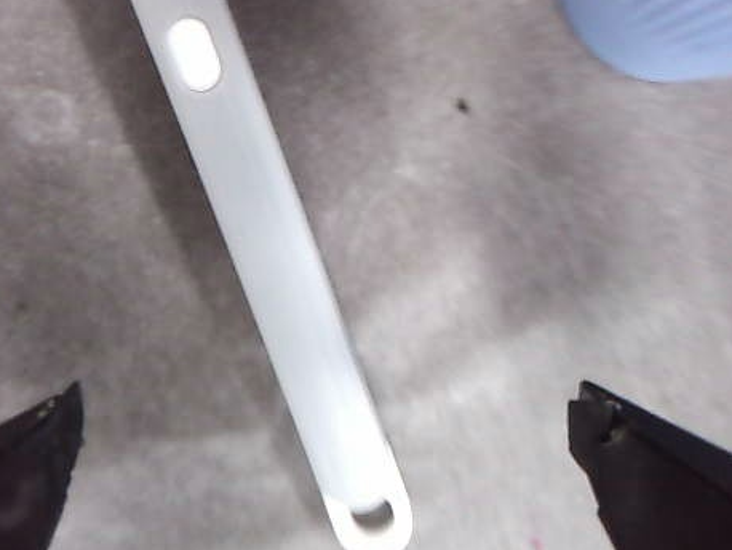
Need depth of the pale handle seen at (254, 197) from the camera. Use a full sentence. From the look of it, the pale handle seen at (254, 197) is 16cm from the camera.
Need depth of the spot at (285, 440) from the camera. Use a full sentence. From the look of it, the spot at (285, 440) is 18cm from the camera.
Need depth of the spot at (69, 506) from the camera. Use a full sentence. From the look of it, the spot at (69, 506) is 18cm from the camera.
